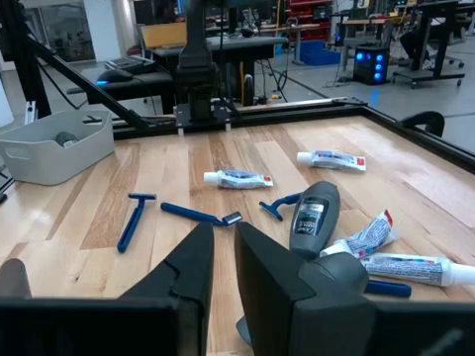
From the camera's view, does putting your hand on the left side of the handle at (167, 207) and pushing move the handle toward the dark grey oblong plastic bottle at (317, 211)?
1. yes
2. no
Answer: 1
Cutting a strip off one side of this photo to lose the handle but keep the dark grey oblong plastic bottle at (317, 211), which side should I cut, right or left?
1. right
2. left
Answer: 2
